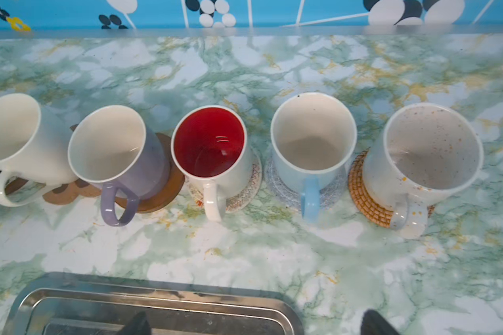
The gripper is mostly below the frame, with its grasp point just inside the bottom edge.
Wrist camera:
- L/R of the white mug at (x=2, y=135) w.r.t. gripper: left
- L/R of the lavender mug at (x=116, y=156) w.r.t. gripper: left
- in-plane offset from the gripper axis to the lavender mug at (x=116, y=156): left by 174 millimetres, down by 46 millimetres
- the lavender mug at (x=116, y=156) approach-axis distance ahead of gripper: 256 millimetres
